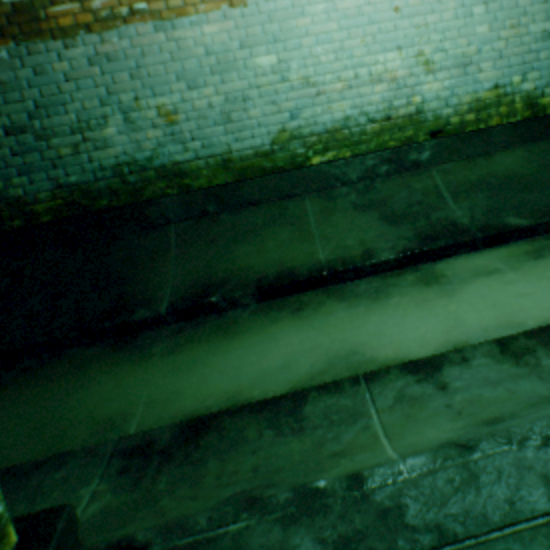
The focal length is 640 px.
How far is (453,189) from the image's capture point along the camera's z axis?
227 inches

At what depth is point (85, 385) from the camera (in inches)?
177

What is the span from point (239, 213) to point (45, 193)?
5.81ft

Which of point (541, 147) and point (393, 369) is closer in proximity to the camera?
point (393, 369)

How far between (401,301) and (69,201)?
341cm

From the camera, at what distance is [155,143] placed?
20.0ft

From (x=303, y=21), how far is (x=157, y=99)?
153 centimetres

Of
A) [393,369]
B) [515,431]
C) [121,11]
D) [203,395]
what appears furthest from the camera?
[121,11]

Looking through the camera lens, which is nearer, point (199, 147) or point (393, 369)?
point (393, 369)

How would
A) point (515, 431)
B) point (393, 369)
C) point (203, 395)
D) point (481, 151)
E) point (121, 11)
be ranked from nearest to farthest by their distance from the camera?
point (515, 431) → point (393, 369) → point (203, 395) → point (121, 11) → point (481, 151)

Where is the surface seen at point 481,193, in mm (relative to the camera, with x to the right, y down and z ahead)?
(1907, -760, 5645)

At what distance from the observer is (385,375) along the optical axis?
3351 mm

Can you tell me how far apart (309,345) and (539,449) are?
229cm

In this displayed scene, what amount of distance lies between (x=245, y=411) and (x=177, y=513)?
3.09 ft

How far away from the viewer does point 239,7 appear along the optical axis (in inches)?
224

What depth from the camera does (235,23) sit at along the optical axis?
5732 mm

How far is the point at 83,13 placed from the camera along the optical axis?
568cm

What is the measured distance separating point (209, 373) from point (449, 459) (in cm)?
233

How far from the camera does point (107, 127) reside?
6045 mm

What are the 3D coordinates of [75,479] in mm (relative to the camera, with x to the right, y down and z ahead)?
(-864, 886, 3228)

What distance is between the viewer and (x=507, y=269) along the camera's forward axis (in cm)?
451

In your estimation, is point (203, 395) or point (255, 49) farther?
point (255, 49)

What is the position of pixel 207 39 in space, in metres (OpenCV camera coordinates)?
(-0.61, -2.17, 5.78)
